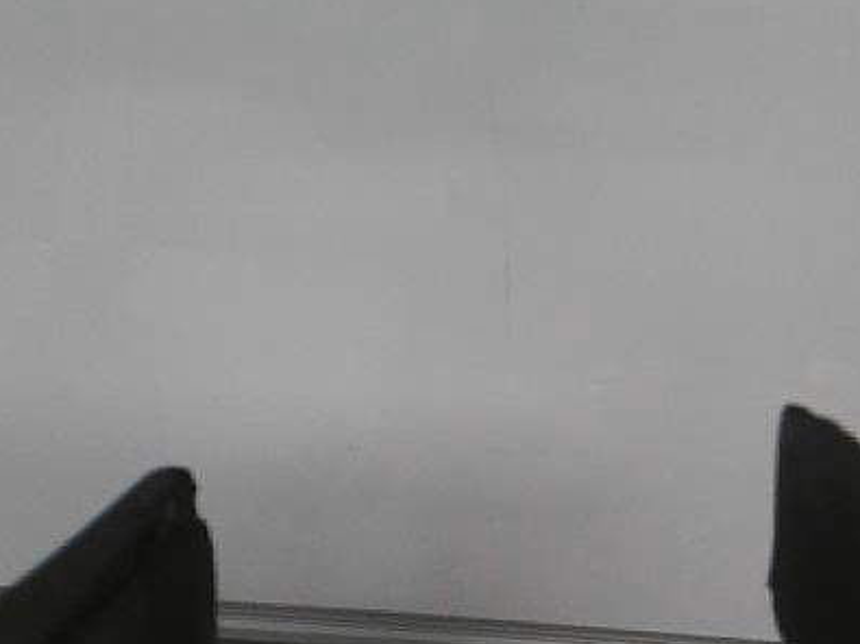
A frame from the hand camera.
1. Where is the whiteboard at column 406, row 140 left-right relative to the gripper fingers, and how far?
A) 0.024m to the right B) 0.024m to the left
B
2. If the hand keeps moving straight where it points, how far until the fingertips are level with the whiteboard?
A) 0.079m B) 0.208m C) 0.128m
B
